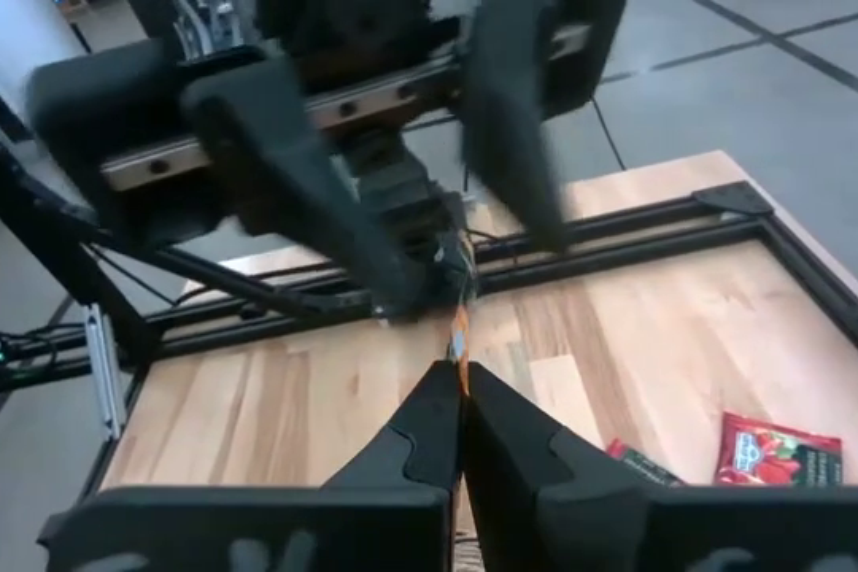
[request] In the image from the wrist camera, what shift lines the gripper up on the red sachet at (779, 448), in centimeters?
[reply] right 27.2 cm / down 19.4 cm
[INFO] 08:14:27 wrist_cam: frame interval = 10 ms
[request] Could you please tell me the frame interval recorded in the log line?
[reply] The recorded frame interval is 10 ms.
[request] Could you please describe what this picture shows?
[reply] A robot's black gripper is in the foreground over a wooden tabletop with a black frame, with another blurry dark robotic gripper above it and some small packets at the right.
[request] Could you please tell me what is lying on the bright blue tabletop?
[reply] The tabletop is actually light brown wood rather than bright blue, and small red packets are lying on it.
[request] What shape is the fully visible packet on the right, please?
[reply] Roughly rectangular
